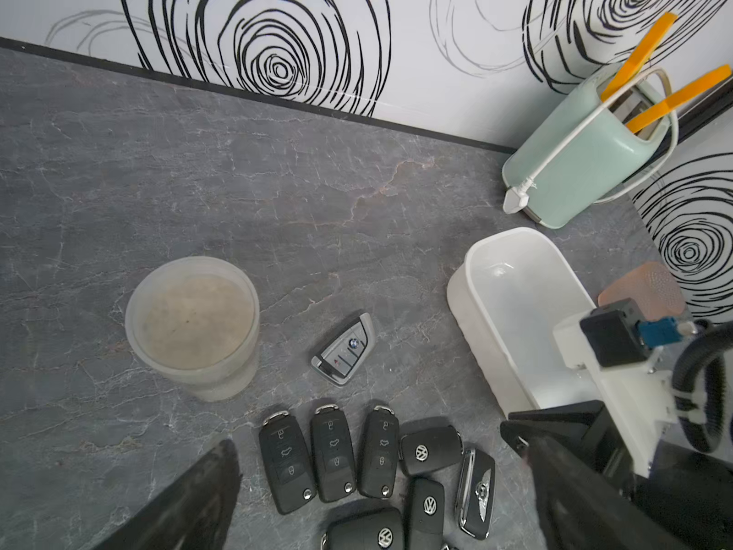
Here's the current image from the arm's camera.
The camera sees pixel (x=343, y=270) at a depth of 354 mm.
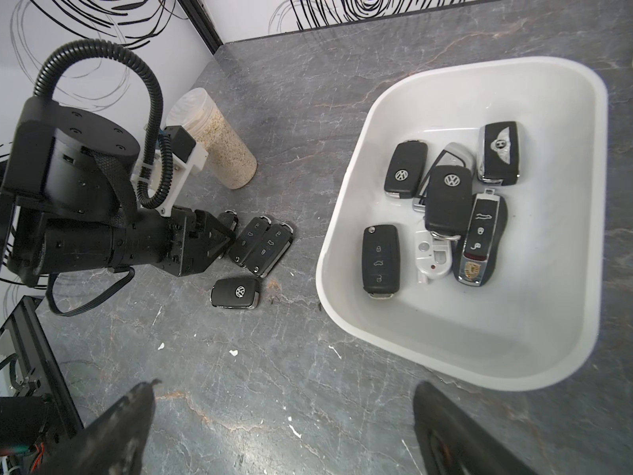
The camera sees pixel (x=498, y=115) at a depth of 280 mm.
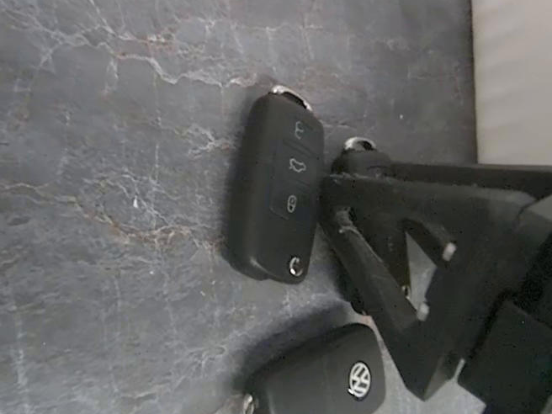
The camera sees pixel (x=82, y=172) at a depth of 167 mm.
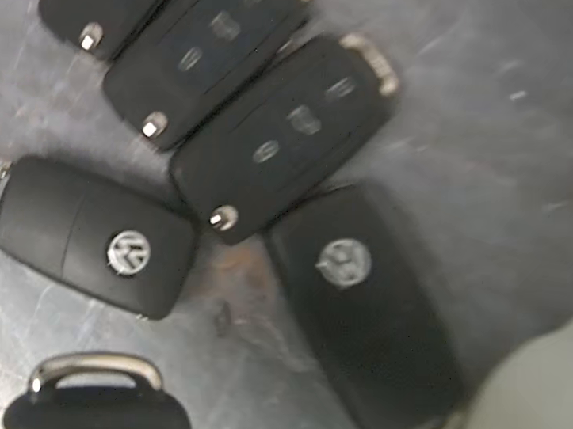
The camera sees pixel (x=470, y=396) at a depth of 183 mm.
